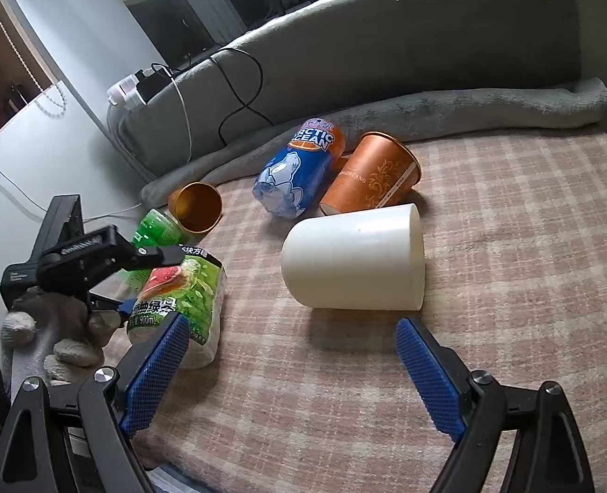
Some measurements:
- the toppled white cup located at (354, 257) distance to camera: 17.6 cm
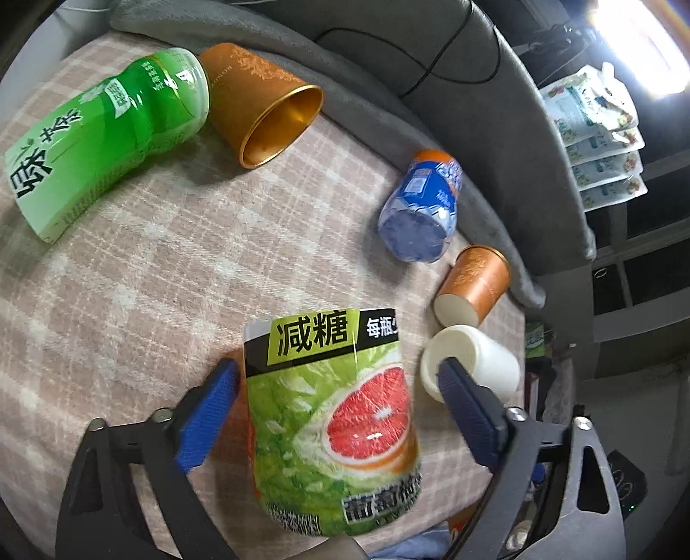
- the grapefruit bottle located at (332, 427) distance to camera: 8.2 cm
